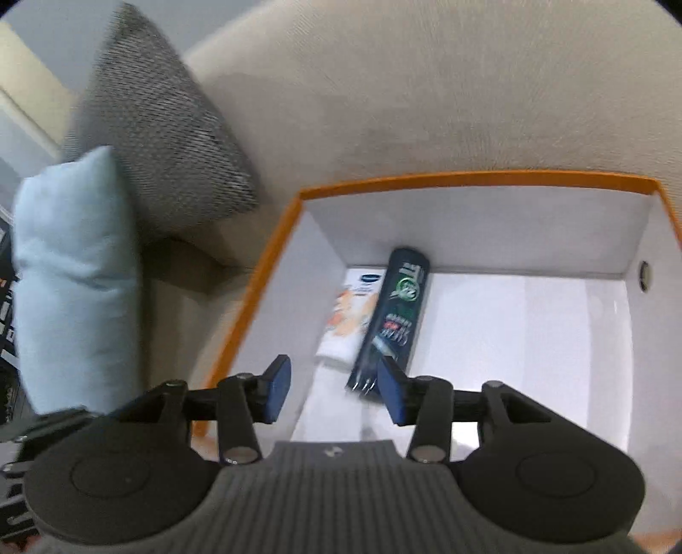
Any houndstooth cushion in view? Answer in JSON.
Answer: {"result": true}
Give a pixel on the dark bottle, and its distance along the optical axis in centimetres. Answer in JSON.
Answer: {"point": [394, 315], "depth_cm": 24.9}
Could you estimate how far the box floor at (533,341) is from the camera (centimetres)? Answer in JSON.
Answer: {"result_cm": 21.6}
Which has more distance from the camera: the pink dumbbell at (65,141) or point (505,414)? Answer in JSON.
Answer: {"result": null}
